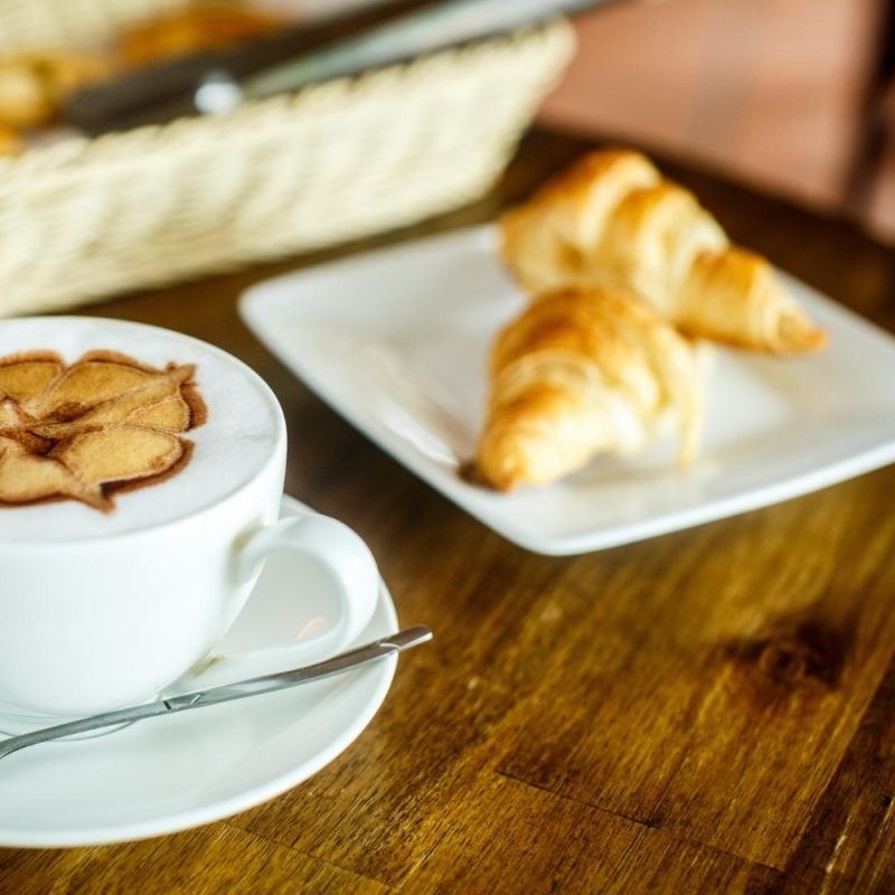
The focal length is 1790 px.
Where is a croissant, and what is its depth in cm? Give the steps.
Pixel: (652, 254)
Endpoints: (531, 200), (825, 335)
Apparent span = sqrt((825 - 531)**2 + (335 - 200)**2) = 324 px
Physical span ~ 11.0 cm
Depth = focal length * physical span / apparent span = 1790 * 11.0 / 324 = 60.8 cm
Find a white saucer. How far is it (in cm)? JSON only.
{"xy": [36, 788], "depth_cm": 40.3}
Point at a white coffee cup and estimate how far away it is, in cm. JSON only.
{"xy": [75, 558], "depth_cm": 38.5}
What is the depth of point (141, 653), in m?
0.410
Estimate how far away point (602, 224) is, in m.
0.618
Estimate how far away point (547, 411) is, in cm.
52.6
